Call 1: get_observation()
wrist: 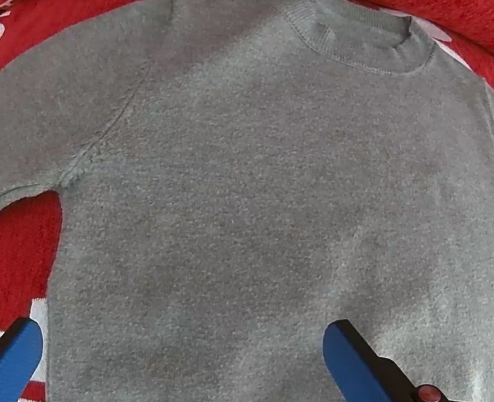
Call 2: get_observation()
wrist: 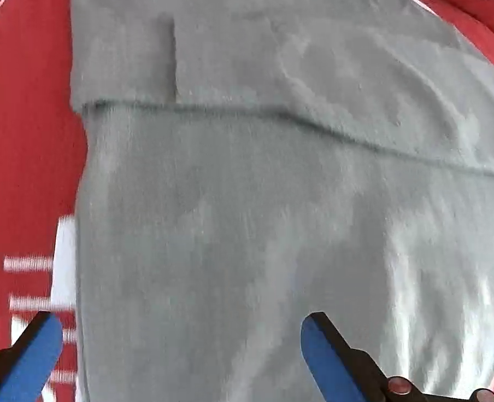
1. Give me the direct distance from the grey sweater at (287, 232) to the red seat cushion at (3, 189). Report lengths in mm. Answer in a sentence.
The distance is about 199 mm.
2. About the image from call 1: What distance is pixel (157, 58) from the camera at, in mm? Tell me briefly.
Around 221 mm.
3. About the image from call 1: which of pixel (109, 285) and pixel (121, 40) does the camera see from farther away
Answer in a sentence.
Pixel (121, 40), it's more distant.
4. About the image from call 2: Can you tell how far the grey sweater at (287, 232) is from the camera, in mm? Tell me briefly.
About 210 mm from the camera.
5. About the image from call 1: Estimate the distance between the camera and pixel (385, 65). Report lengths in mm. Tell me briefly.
Looks like 269 mm.
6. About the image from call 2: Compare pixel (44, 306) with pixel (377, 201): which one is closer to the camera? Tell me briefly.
Pixel (44, 306), by the look of it.
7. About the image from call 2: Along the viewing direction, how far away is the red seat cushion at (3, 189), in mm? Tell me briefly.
Looks like 192 mm.
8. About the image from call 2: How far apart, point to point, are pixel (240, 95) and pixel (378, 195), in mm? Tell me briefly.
approx 120 mm
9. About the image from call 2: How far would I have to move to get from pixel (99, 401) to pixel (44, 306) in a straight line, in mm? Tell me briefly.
About 71 mm.
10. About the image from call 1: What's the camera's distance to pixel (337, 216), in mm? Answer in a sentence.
The camera is 218 mm from pixel (337, 216).
